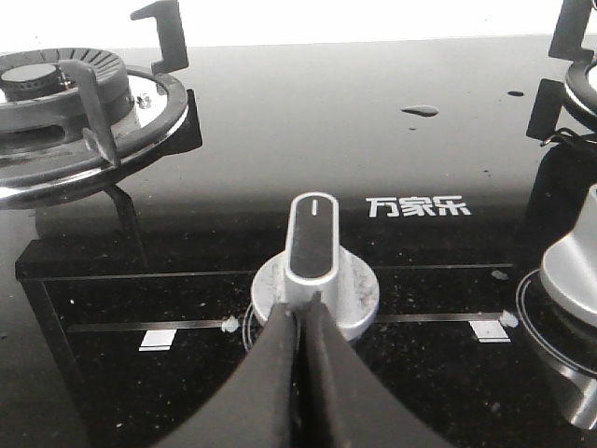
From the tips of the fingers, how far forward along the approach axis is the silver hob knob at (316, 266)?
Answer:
0.7 in.
